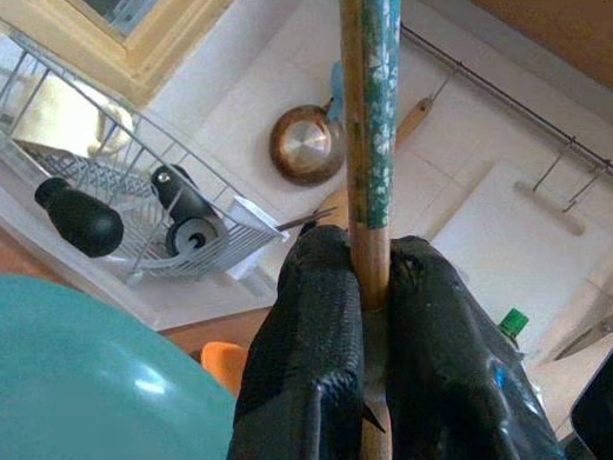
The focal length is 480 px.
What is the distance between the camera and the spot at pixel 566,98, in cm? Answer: Roughly 79.4 cm from the viewpoint.
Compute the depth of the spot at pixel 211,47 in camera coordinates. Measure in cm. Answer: It's roughly 75.2 cm from the lens.
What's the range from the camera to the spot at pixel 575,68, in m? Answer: It's 0.793 m away.
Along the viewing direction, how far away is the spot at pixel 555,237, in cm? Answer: 77.9 cm or so.
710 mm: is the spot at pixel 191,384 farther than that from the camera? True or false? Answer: false
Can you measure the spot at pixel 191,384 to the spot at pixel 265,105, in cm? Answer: About 64.2 cm apart.
